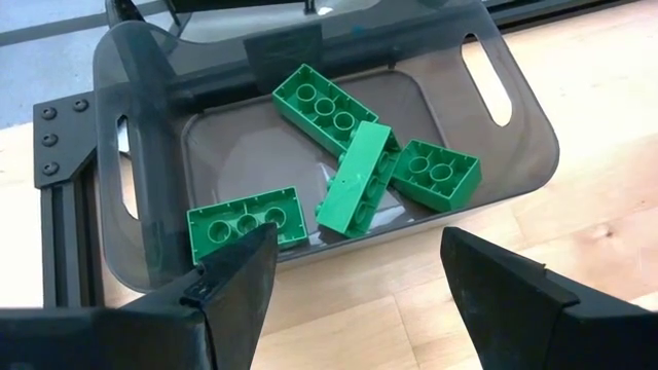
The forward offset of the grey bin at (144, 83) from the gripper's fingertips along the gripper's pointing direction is eleven centimetres.
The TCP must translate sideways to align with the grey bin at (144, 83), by twelve centimetres left.
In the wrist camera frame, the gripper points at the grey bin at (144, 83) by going up.
